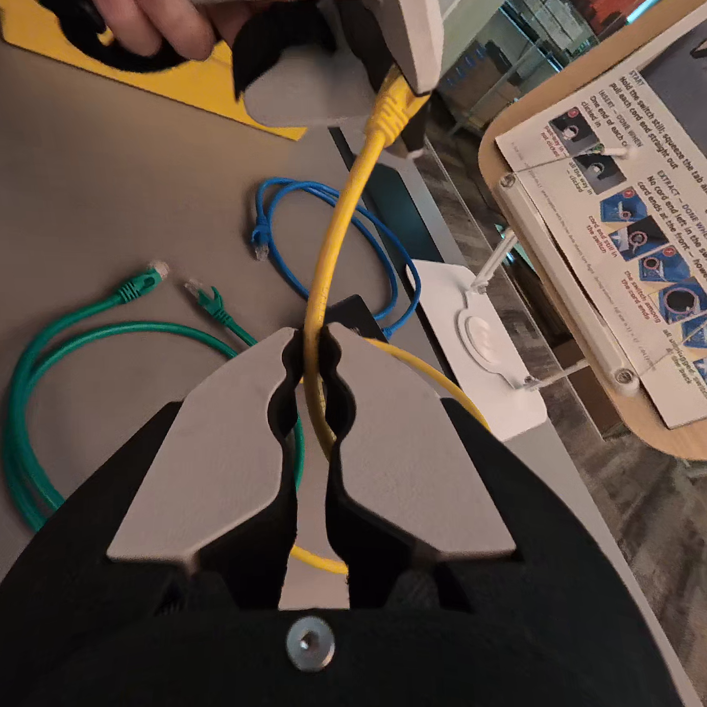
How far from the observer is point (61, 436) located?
0.624ft

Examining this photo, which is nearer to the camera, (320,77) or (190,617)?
(190,617)

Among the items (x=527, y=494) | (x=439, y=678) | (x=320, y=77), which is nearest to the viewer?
(x=439, y=678)

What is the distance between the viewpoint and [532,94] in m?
0.40

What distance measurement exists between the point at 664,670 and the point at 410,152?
0.466ft

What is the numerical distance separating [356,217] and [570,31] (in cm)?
338.2

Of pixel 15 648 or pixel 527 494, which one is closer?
pixel 15 648

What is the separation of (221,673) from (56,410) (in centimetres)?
20.0

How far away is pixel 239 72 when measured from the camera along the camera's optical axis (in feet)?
0.54

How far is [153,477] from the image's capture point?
7.4cm

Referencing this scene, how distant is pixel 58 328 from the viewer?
7.86 inches

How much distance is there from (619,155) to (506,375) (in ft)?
0.80

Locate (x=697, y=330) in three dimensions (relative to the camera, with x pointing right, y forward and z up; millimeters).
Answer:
(249, 327, 17)

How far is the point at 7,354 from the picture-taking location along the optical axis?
19.0cm

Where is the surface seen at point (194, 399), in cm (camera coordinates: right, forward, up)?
(-3.8, 9.3, -1.1)

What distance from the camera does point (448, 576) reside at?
2.49 inches

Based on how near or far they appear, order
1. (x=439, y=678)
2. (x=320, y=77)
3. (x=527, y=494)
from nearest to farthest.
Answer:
(x=439, y=678) → (x=527, y=494) → (x=320, y=77)

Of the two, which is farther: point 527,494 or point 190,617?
point 527,494

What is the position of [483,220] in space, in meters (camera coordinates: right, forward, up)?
(0.932, 3.135, 0.978)

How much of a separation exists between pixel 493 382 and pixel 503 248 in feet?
0.49

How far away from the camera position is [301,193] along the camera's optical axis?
0.42 metres

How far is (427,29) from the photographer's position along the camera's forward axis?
11.6cm

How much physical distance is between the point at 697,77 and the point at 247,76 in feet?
1.21
